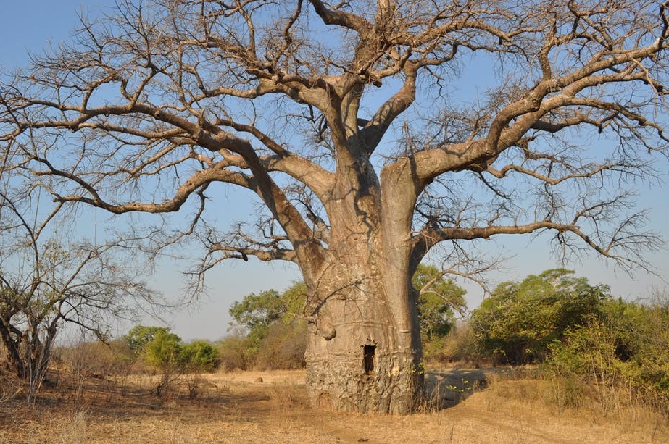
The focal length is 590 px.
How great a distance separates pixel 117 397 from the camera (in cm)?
757

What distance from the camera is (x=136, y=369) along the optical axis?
431 inches

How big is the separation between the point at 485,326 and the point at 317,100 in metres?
5.90

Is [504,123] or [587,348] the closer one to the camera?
[504,123]

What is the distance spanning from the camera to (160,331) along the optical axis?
18.3 metres

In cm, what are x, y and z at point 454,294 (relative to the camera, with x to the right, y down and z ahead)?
(368, 222, 1791)

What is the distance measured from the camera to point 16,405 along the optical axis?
5982mm

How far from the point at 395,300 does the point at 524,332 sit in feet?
13.5

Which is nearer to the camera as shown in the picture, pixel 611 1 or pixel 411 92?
pixel 611 1

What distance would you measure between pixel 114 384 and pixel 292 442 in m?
3.88

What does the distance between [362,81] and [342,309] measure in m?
2.86

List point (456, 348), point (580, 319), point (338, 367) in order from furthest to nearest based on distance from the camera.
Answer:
point (456, 348)
point (580, 319)
point (338, 367)

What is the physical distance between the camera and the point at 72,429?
4600mm

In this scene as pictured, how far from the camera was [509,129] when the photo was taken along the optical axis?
702cm

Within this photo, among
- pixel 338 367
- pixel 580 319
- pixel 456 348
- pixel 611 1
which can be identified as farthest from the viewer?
pixel 456 348

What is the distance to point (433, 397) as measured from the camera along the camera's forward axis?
26.2 feet

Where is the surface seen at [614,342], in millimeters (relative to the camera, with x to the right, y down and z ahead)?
(3887, 1682, 8143)

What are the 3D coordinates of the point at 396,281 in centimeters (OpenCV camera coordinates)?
(79, 75, 738)

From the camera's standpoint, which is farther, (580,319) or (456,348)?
(456,348)

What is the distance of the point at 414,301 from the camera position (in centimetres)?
774

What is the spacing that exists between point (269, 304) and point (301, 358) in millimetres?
7772

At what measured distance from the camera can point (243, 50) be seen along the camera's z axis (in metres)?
6.57

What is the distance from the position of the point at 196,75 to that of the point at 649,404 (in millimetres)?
6633
